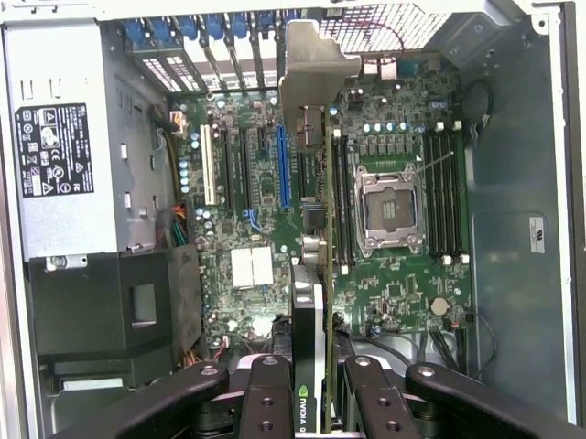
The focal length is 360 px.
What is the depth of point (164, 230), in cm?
33.3
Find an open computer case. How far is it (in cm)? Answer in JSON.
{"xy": [514, 184], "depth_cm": 32.4}
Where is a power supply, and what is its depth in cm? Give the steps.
Pixel: (60, 147)
Edge pixels: (79, 23), (100, 251)
Span in the image = √((100 − 79)² + (251 − 23)²) = 229 px
True span ≈ 16.3 cm
Depth = focal length × true span / span in the image = 360 × 16.3 / 229 = 25.6 cm
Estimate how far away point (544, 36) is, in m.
0.262
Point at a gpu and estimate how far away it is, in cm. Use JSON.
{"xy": [305, 337], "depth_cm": 12.9}
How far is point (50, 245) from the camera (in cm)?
25.5
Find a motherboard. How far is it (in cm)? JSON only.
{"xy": [394, 274], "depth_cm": 41.0}
